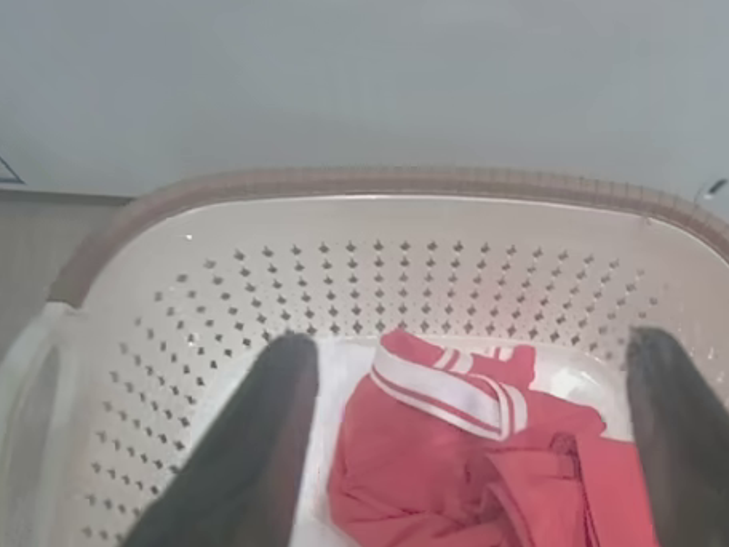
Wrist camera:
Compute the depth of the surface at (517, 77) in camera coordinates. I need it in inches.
Somewhere near 13 inches.
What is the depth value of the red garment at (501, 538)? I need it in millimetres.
Roughly 364 millimetres.
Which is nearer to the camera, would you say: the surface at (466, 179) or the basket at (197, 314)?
Closer: the surface at (466, 179)
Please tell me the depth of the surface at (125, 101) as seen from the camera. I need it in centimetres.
It's 39 centimetres away.
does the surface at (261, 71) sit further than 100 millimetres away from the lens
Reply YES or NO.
YES
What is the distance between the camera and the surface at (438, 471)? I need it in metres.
Roughly 0.40 metres from the viewpoint.
